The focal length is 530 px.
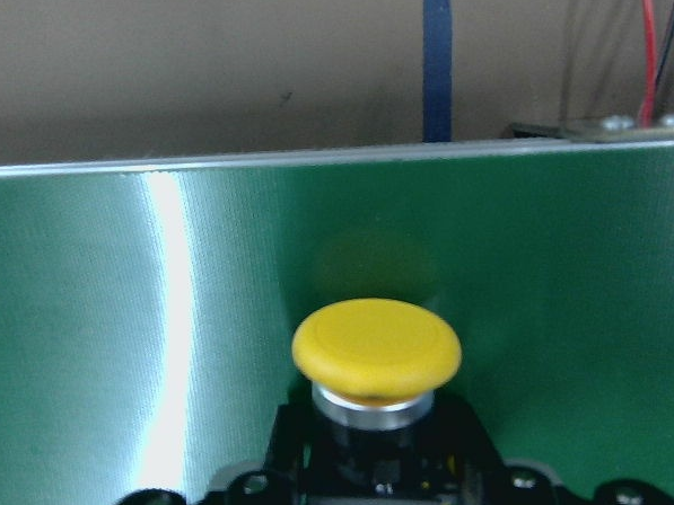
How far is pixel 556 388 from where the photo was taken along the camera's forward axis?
14.5 cm

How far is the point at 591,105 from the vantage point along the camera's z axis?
0.189 m

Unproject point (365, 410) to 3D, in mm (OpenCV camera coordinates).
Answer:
(6, 36, 119)

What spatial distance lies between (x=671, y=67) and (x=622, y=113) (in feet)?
0.071

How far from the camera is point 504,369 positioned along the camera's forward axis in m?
0.144

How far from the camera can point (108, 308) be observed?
0.148 meters

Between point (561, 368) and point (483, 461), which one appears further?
point (561, 368)

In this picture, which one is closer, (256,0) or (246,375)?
(246,375)

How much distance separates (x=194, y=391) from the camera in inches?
6.01

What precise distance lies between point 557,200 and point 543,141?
1.5 centimetres

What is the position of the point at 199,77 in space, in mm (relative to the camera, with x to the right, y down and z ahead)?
(-51, -66, 195)

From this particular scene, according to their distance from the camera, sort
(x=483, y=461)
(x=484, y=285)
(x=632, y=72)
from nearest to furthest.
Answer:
(x=483, y=461)
(x=484, y=285)
(x=632, y=72)

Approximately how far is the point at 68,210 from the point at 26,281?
26 mm

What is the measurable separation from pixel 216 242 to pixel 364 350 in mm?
50

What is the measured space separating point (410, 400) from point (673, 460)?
3.40 inches

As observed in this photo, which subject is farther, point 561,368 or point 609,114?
point 609,114

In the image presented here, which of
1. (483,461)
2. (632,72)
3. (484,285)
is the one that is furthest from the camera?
(632,72)

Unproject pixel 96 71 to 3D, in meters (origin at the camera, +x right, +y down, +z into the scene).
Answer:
(-0.091, -0.069, 0.197)

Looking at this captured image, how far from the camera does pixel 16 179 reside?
0.138 metres

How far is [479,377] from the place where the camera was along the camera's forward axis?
0.145 m

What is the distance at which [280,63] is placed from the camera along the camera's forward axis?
192mm

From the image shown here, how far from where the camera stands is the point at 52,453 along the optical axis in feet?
0.530

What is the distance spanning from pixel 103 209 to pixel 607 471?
0.158 meters
